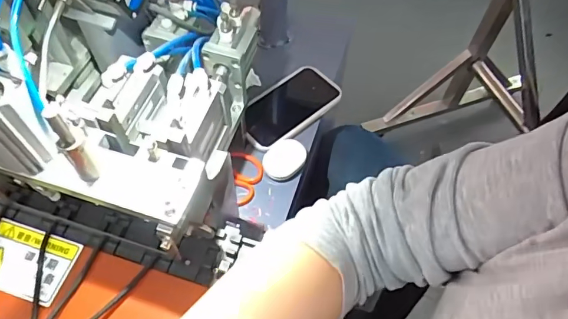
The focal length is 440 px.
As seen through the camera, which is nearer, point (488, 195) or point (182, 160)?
point (488, 195)

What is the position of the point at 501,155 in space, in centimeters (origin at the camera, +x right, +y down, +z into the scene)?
(13.2, -0.2, 26.8)

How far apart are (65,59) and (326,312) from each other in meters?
0.371

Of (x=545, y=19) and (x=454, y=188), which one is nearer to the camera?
(x=454, y=188)

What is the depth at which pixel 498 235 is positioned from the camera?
25.7 cm

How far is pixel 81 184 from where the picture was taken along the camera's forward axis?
327mm

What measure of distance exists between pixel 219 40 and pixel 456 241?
32.1 centimetres

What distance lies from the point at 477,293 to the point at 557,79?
175.8 cm

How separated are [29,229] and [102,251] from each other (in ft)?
0.230

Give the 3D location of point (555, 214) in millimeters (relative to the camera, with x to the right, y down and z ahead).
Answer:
(146, 30, 237)

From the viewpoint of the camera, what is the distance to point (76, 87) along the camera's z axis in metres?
0.508

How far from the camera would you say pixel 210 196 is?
15.30 inches

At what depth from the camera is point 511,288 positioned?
0.233 m

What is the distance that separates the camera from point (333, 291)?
30.5 cm

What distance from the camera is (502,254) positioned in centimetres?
26.0

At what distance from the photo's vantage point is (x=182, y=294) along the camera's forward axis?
14.40 inches

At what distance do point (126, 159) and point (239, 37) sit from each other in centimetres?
20.0

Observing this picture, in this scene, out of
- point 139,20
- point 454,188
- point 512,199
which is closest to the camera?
point 512,199

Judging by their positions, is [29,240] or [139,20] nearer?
[29,240]

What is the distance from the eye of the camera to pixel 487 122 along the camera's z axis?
53.45 inches

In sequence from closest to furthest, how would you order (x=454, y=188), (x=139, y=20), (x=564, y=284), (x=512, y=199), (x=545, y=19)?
(x=564, y=284) → (x=512, y=199) → (x=454, y=188) → (x=139, y=20) → (x=545, y=19)

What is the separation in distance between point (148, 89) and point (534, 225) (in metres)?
0.358

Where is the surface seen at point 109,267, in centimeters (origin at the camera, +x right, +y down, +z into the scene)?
(-14.8, 9.2, 37.5)
